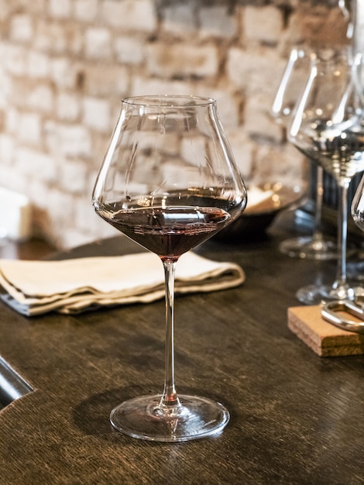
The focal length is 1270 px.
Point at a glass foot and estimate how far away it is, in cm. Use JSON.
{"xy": [169, 418], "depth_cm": 86.2}
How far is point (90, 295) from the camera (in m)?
1.104
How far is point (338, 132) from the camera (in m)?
1.209
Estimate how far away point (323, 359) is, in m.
0.973
